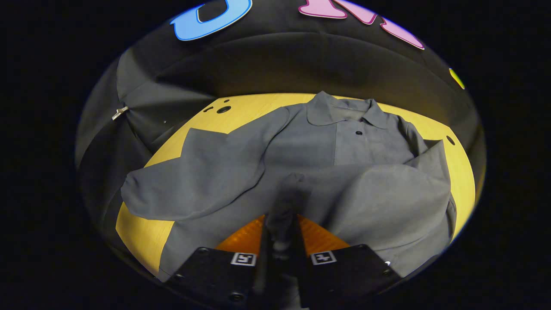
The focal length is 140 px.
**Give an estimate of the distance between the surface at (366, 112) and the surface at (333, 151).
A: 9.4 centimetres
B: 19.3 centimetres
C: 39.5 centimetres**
B

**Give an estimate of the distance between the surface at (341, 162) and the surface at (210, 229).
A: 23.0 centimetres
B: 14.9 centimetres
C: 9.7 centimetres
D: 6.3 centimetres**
A

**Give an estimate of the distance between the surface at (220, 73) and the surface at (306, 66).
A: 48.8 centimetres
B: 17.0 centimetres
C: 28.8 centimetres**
C

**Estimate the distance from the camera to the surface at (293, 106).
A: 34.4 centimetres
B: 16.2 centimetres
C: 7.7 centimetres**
A

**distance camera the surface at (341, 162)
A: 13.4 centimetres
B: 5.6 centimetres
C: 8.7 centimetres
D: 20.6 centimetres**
D

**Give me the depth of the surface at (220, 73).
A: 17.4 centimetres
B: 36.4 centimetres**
B

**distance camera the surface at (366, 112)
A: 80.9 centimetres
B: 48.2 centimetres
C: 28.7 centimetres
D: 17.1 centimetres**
C

